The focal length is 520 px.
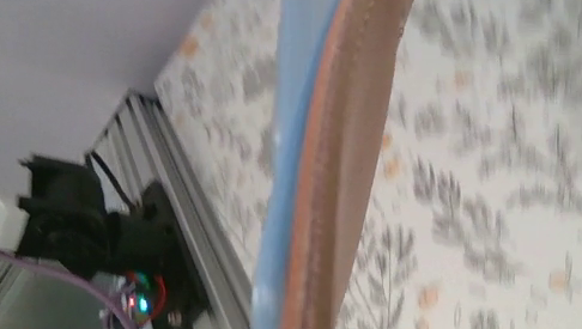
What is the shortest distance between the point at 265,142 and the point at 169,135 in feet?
0.64

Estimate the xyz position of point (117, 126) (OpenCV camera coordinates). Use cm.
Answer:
(-24.5, -5.3, 74.1)

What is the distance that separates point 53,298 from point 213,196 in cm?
33.9

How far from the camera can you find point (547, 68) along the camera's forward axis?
1.017ft

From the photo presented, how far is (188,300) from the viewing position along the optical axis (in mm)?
458

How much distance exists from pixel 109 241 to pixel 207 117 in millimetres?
180

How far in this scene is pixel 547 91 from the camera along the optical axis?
304 millimetres

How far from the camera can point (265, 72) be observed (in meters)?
0.53

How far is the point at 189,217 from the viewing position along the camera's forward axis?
1.720ft

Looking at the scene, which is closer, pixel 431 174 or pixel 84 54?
pixel 431 174

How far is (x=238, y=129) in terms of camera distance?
524mm

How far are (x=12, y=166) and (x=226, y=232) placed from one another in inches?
7.44

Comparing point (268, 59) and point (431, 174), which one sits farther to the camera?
point (268, 59)

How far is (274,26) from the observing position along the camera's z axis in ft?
1.79

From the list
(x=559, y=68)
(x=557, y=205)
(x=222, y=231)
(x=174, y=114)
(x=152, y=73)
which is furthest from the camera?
(x=152, y=73)

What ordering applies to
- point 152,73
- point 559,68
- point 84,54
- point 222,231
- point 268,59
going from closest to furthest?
point 559,68
point 222,231
point 268,59
point 84,54
point 152,73

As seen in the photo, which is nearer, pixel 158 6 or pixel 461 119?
pixel 461 119

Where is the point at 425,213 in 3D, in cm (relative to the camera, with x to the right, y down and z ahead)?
(8.8, 3.2, 33.2)

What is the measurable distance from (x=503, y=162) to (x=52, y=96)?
60.9 cm

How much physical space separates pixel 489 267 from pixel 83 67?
60.1cm

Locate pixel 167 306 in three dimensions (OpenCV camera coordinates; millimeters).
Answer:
(-117, 135, 477)

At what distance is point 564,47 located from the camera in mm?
308

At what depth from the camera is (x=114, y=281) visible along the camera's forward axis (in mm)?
578
